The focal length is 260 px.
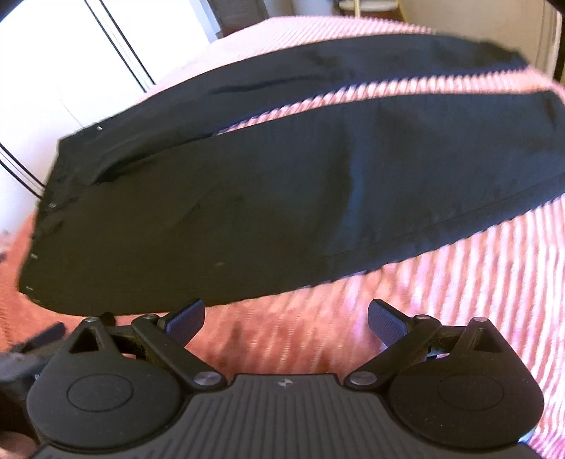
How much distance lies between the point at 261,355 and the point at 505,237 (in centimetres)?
18.4

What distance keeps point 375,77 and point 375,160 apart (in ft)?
0.456

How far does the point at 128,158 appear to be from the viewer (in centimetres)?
26.4

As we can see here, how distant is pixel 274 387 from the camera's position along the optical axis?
0.181 feet

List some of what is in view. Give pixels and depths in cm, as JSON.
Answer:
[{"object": "bedspread", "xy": [476, 300], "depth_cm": 12.8}]

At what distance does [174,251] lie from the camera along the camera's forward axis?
0.673 ft

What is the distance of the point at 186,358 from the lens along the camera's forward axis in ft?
0.220

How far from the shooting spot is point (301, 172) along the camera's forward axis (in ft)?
0.682

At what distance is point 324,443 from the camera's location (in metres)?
0.038

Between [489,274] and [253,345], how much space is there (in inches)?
6.27

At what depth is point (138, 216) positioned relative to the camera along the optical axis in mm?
234

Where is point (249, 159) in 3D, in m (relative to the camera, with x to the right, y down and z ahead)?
(-0.033, -0.073, 0.221)

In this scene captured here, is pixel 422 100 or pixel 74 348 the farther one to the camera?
pixel 422 100

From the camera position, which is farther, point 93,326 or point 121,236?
point 121,236

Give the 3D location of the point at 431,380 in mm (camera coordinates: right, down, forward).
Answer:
(36, 34, 52)

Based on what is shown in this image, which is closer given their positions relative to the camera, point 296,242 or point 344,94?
point 296,242

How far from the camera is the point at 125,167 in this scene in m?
0.266

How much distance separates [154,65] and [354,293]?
1.452 m
